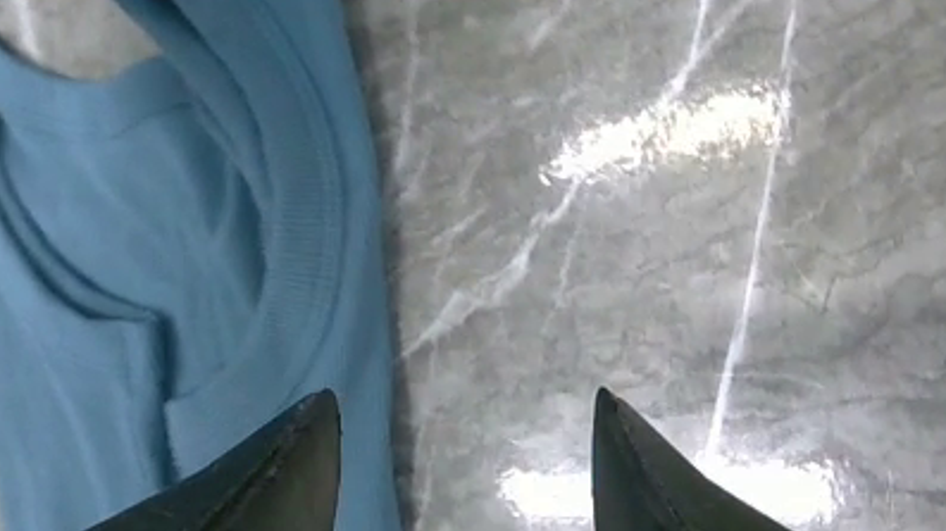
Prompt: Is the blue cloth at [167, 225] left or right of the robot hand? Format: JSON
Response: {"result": "left"}

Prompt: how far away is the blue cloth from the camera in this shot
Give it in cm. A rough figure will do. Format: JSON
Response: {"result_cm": 29}

